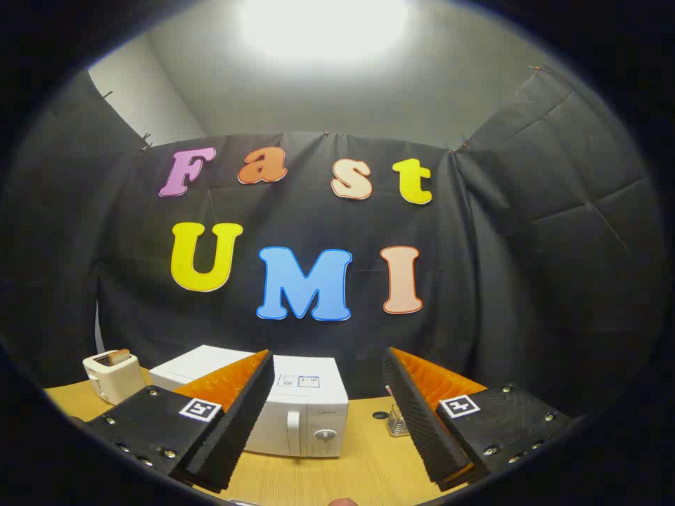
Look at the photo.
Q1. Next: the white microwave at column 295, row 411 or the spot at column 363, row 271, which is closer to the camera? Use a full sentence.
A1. In this photo, of the white microwave at column 295, row 411 and the spot at column 363, row 271, the one closer to the camera is the white microwave at column 295, row 411.

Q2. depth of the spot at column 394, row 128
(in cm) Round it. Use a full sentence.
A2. The spot at column 394, row 128 lies at roughly 215 cm from the camera.

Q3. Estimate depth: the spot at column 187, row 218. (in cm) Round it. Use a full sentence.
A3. From where the picture was taken, the spot at column 187, row 218 is about 85 cm away.

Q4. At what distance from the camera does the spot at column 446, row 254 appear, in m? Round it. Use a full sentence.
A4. The camera is separated from the spot at column 446, row 254 by 0.88 m.

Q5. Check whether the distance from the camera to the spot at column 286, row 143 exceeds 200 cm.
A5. No

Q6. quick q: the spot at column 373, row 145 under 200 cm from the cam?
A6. Yes

